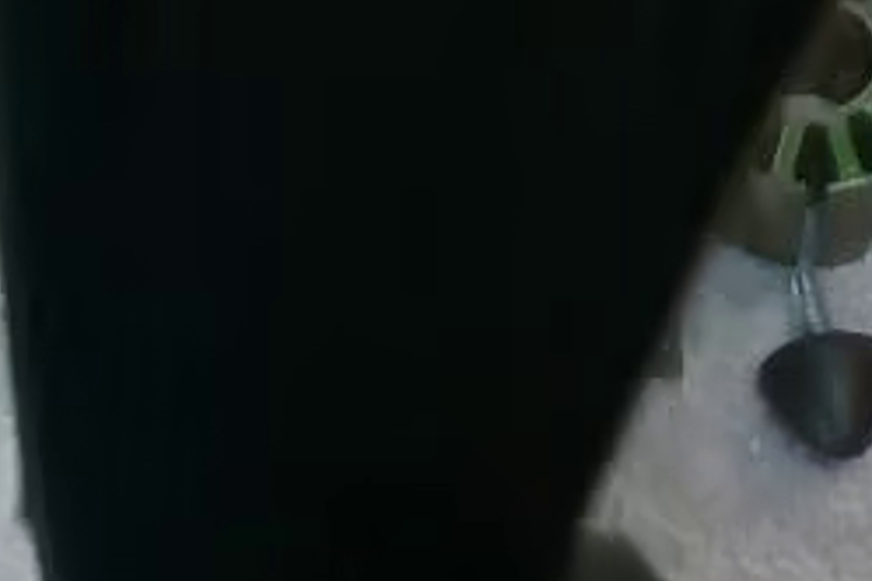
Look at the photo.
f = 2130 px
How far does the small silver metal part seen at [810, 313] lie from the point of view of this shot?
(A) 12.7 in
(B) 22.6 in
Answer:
(A)
